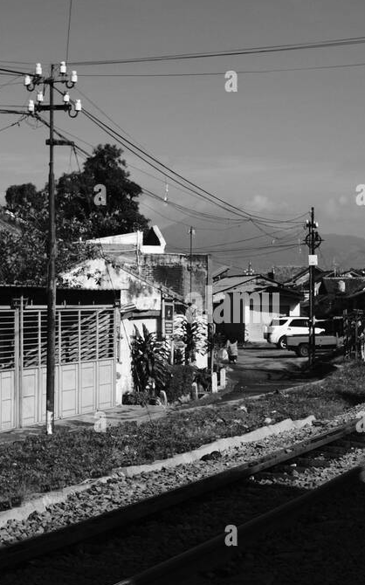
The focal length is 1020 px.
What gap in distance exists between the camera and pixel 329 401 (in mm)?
29862

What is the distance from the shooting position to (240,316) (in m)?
73.3

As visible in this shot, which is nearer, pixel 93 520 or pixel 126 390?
pixel 93 520

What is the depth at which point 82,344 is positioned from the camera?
1108 inches

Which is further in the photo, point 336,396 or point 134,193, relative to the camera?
point 134,193

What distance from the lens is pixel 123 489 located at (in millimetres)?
14920

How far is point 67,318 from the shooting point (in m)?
27.3

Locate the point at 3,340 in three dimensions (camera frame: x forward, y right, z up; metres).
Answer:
(24.06, -4.16, -1.14)

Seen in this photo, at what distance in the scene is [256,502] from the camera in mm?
13950

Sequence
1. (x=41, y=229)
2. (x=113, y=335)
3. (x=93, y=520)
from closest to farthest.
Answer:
(x=93, y=520) → (x=113, y=335) → (x=41, y=229)

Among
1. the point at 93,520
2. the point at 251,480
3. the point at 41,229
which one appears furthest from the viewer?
the point at 41,229

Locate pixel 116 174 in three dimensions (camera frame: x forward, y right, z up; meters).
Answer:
(79.86, -5.06, 9.09)

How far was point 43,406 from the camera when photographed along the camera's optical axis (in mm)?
25517

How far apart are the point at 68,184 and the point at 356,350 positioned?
124 ft

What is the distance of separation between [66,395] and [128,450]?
7.50 meters

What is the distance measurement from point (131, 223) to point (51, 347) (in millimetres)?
53969

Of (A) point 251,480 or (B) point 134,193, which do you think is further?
(B) point 134,193

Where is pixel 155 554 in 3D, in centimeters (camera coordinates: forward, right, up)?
(1092, -29, -283)

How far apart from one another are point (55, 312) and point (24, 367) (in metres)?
1.60

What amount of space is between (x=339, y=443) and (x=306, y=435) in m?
2.42

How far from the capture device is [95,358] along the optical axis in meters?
28.4

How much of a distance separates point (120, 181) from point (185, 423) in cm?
5676

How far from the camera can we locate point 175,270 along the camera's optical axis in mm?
40959
